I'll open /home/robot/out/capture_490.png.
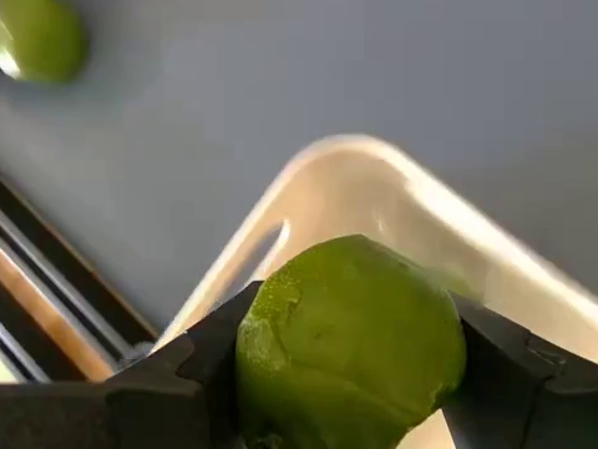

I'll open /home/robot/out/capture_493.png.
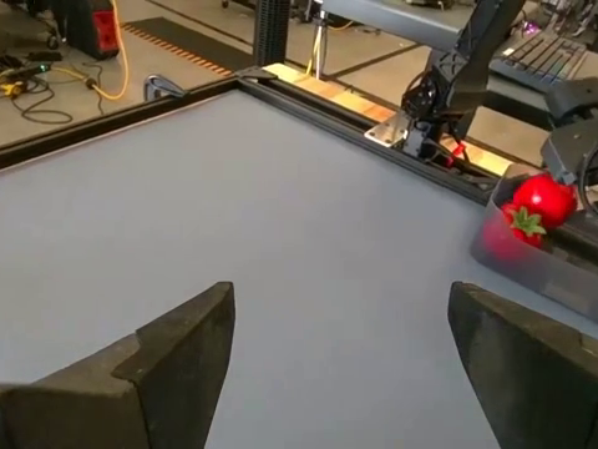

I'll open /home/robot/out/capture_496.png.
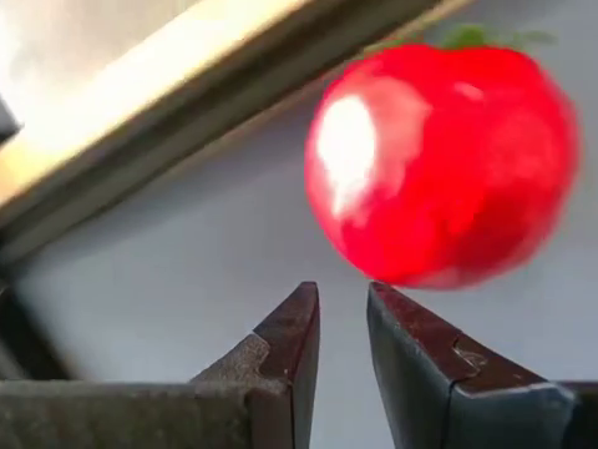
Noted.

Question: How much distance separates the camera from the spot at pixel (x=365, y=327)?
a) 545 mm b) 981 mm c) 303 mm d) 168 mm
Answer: d

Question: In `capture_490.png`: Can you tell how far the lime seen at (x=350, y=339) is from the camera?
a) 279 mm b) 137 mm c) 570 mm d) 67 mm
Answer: d

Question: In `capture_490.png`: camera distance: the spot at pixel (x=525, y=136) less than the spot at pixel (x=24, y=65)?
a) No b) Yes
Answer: b

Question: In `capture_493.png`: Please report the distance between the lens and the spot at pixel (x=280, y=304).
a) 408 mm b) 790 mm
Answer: a

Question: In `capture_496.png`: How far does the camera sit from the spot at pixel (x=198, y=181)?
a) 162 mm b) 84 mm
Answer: a

